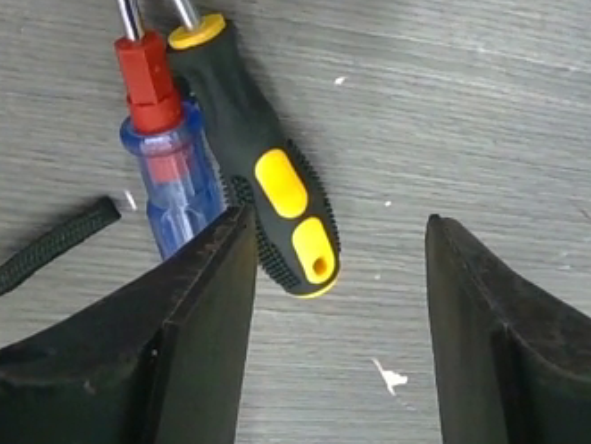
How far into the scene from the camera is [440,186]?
21.1 cm

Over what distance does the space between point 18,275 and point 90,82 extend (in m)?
0.06

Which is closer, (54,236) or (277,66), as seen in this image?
(277,66)

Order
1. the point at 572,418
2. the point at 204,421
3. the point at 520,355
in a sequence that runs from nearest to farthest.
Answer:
the point at 572,418 → the point at 520,355 → the point at 204,421

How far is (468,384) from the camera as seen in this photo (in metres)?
0.10

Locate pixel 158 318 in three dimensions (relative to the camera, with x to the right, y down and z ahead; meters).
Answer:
(-0.017, 0.012, 0.091)

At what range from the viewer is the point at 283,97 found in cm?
18.8

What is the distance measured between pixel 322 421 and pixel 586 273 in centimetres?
11.4

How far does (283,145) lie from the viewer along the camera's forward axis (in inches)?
7.04

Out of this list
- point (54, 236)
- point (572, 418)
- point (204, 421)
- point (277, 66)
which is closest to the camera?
point (572, 418)

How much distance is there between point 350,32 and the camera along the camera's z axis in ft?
0.58

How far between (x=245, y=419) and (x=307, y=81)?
0.14 m

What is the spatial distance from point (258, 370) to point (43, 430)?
0.21 metres

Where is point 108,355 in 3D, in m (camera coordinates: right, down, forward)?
(-0.019, 0.014, 0.076)

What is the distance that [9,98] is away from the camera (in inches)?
7.17

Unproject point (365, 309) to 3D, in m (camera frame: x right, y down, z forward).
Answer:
(0.024, 0.029, 0.242)

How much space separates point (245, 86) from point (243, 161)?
19mm

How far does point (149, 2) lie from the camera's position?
168 mm

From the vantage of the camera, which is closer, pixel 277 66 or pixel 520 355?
pixel 520 355

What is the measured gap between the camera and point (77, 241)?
8.11 inches

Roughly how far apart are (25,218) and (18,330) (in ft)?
0.15

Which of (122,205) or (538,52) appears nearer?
(538,52)

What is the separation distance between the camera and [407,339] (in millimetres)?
253
